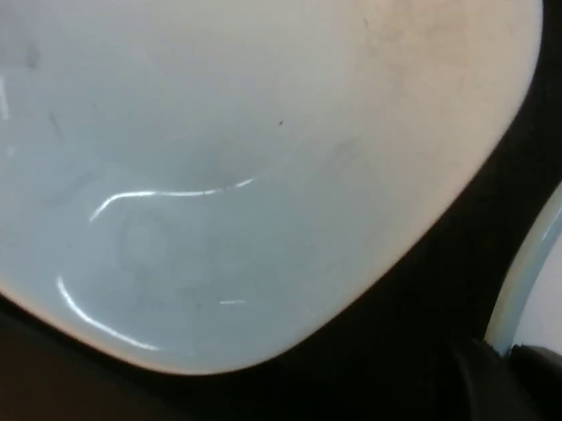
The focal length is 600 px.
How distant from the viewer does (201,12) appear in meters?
0.132

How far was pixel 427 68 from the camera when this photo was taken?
0.440ft

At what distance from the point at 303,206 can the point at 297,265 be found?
1.4 centimetres

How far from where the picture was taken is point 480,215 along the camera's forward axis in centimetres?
16.1

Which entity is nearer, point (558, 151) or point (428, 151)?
point (428, 151)

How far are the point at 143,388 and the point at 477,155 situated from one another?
0.088 m

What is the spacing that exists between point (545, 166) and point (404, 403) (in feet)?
0.250

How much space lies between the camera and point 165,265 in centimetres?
13.6

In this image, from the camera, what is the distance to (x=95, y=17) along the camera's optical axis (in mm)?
128

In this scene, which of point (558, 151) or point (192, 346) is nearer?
point (192, 346)

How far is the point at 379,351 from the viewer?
6.60 inches

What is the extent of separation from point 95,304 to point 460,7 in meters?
0.098

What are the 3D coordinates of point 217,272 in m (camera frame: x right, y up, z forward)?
(-0.015, -0.014, 0.138)

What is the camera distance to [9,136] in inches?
4.89

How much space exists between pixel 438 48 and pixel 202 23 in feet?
0.168

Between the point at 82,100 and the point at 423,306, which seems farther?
the point at 423,306

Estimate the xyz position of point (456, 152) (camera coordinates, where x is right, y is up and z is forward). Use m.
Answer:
(0.038, 0.012, 0.132)

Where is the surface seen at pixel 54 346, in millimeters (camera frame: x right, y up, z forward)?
(-47, -28, 126)

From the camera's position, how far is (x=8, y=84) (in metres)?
0.124

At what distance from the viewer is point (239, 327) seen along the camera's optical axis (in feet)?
0.435
